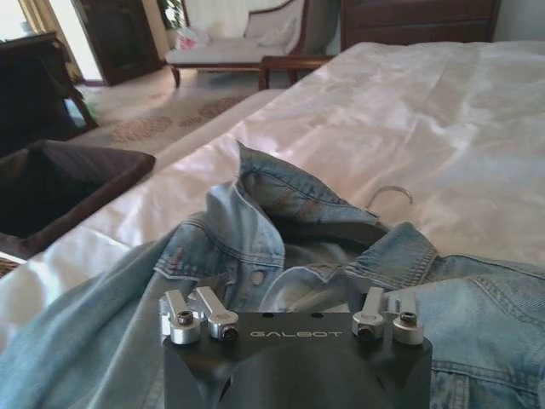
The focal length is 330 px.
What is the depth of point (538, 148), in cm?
58.6
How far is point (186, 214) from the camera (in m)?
0.574
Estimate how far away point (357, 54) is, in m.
1.319
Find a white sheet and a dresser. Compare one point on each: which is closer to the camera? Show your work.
White sheet: at (441, 121), depth ≈ 72.8 cm
Dresser: at (387, 21), depth ≈ 263.6 cm
Depths: 72.8 < 263.6
Answer: white sheet
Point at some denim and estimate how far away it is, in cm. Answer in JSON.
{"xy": [89, 353], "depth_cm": 33.9}
